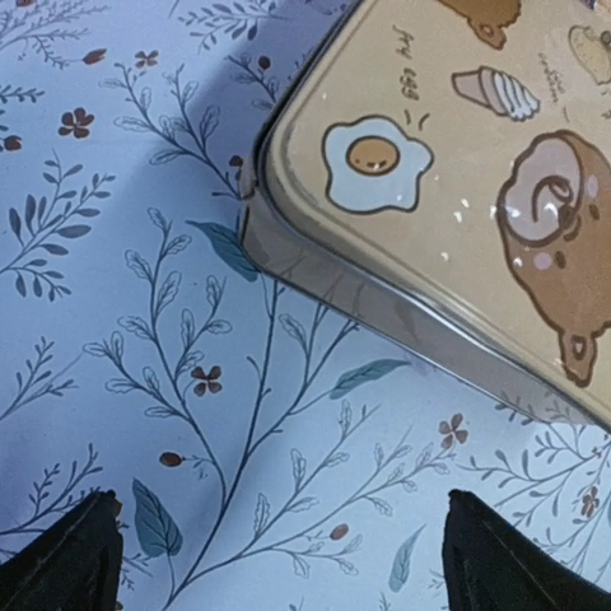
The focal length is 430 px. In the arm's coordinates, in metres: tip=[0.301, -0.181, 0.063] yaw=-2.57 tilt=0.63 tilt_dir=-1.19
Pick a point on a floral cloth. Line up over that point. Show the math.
Floral cloth: at (82, 336)
Where the gripper would land: (258, 466)
Gap right in the picture ~ -0.068 m
Gap up in the picture ~ 0.047 m
Picture right, in the arm's axes = (cos(yaw), sin(yaw)) = (cos(-2.57), sin(-2.57)) = (-0.841, -0.541)
Picture up, in the arm's axes = (-sin(yaw), cos(yaw)) = (0.541, -0.841)
Move = gap right * picture right + gap up * picture up = -0.068 * (-0.841, -0.541) + 0.047 * (0.541, -0.841) = (0.083, -0.003) m
New position = tip + move = (0.301, -0.181) + (0.083, -0.003) = (0.384, -0.184) m
Length of the move = sqrt(0.083**2 + (-0.003)**2) = 0.083 m
Lined up to begin with (within 0.02 m)? 0.083 >= 0.02, so no
